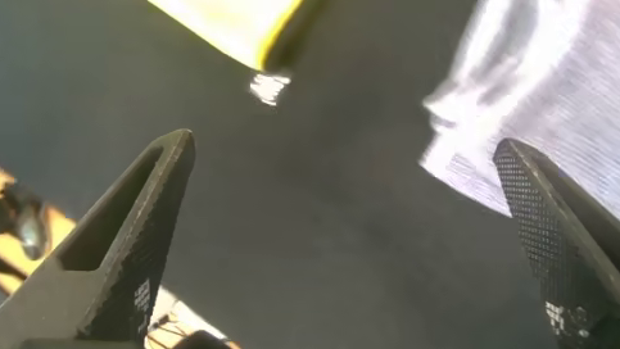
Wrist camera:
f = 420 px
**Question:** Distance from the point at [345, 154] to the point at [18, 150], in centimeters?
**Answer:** 27 cm

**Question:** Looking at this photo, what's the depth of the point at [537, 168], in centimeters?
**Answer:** 11 cm

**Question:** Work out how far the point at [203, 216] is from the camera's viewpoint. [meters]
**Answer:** 0.28 m

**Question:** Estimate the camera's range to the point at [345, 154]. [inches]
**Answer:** 9 in

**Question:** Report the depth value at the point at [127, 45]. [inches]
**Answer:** 11 in

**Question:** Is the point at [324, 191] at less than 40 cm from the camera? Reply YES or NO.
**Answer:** YES

